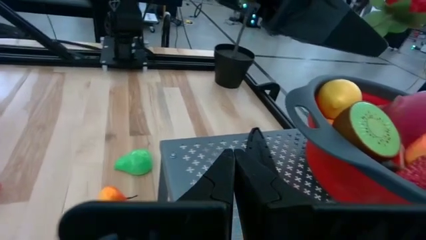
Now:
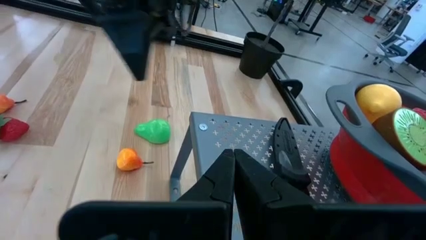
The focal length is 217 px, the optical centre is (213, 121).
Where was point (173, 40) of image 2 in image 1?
[145, 66]
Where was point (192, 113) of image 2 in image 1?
[162, 141]
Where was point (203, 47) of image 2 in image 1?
[176, 67]
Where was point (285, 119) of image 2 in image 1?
[258, 128]
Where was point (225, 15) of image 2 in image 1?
[199, 29]
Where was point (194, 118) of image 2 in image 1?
[163, 147]
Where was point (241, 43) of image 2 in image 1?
[213, 56]
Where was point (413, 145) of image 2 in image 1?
[372, 138]
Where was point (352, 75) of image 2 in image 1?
[332, 64]
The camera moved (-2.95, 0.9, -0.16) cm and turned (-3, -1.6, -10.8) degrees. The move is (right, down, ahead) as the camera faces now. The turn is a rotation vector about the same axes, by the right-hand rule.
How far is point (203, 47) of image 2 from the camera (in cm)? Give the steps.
Same point in image 1: (176, 67)
Lens distortion: small
Without the rotation = (176, 67) rotated by (3, 1.6, 10.8) degrees = (194, 50)
Disparity in x = 194 - 203 = -9 px, too small to triangulate
Depth ≈ 67.4 cm
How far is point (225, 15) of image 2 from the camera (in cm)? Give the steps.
Same point in image 1: (199, 29)
Lens distortion: small
Without the rotation = (199, 29) rotated by (3, 1.6, 10.8) degrees = (224, 15)
Disparity in x = 224 - 225 = -1 px, too small to triangulate
Depth ≈ 385.4 cm
